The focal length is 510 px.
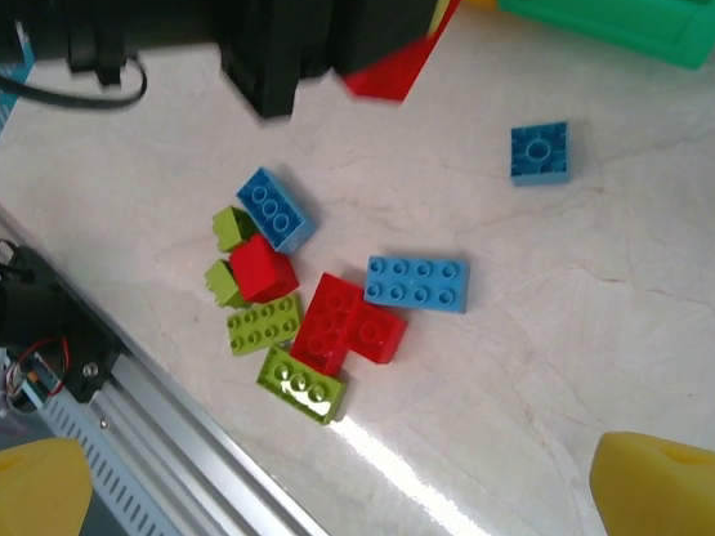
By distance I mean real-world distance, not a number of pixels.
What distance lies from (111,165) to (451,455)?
1.367ft

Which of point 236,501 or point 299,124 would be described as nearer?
point 236,501

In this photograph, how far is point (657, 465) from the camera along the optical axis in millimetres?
78

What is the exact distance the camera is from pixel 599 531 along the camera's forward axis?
278mm

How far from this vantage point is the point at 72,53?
130mm

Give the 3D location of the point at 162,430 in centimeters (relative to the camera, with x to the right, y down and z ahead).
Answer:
(-16.3, 13.7, 41.4)

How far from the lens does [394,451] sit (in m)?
0.33

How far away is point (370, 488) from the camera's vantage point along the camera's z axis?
1.094 ft

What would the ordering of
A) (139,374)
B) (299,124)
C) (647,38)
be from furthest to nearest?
(139,374)
(299,124)
(647,38)

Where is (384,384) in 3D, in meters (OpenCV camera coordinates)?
(0.018, 0.078, 0.341)

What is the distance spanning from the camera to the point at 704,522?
6.9cm

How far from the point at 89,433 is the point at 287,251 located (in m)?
0.26

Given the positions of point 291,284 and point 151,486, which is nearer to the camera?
point 291,284

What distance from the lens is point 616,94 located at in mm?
311

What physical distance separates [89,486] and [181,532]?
35.3 cm

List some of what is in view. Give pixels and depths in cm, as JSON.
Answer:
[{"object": "single blue lego", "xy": [541, 152], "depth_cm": 30.4}, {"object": "aluminium rail", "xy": [182, 424], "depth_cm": 40.6}]

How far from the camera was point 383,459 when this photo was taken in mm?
333

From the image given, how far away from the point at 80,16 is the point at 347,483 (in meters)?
0.31
